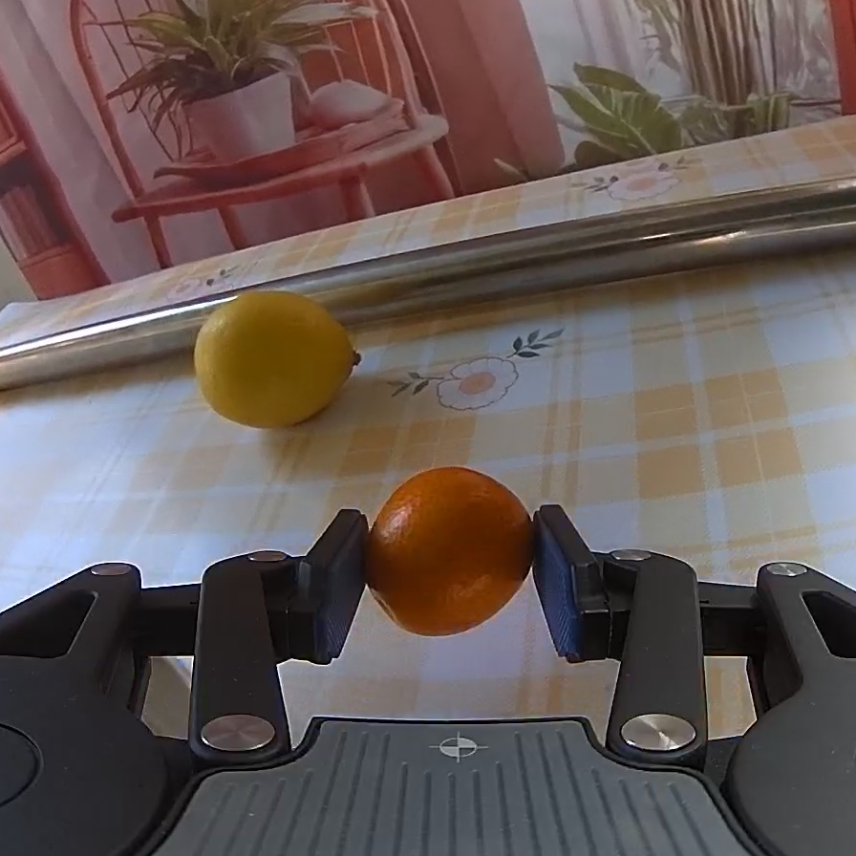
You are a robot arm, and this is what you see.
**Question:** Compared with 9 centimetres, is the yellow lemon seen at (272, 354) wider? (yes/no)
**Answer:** no

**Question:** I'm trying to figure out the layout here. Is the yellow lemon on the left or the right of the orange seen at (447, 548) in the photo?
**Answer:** left

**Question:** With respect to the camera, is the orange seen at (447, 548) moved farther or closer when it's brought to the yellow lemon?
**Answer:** farther

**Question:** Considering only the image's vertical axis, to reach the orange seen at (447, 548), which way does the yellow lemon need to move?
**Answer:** down

